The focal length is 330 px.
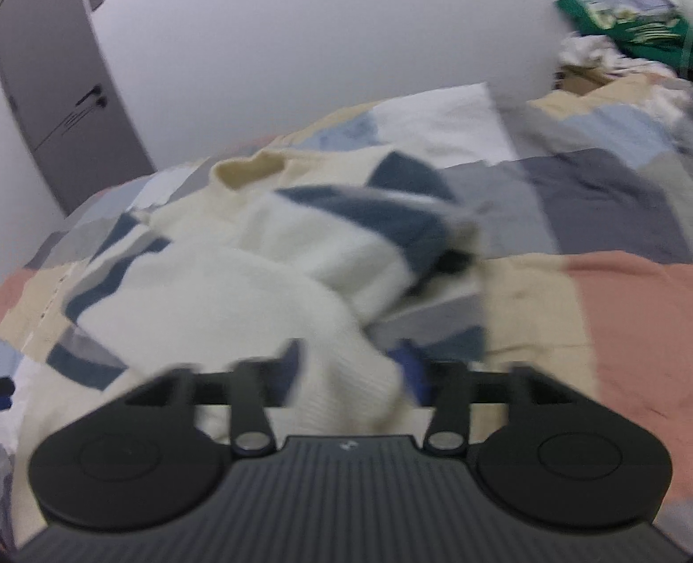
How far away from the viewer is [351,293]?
216mm

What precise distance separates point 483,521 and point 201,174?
71.5cm

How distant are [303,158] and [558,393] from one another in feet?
1.410

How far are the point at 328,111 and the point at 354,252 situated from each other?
3.360 ft

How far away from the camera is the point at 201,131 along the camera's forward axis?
45.28 inches

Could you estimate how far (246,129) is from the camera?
3.711 ft

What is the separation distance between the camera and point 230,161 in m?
0.442

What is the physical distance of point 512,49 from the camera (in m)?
0.785

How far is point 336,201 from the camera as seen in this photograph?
0.752ft

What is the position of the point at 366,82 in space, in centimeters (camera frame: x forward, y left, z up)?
(96.0, -6.7, 66.7)

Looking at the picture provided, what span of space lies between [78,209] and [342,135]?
981mm

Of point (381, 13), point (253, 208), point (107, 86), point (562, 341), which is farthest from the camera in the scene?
point (107, 86)

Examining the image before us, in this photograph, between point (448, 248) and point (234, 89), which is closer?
point (448, 248)

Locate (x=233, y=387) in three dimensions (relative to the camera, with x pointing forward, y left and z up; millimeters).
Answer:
(79, 29, -27)

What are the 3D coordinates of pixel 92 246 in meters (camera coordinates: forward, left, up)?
(0.550, 0.547, 0.071)

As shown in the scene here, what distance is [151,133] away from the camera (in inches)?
45.97

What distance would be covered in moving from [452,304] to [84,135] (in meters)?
1.866

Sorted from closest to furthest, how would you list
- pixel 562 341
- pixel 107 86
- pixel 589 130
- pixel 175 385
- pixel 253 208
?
pixel 175 385, pixel 562 341, pixel 253 208, pixel 589 130, pixel 107 86

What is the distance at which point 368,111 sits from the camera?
0.489 meters

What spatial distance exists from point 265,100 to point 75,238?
79.5 cm

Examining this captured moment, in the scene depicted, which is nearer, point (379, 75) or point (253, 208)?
point (253, 208)

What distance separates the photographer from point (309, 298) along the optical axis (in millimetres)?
186

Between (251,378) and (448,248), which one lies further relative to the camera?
(448,248)
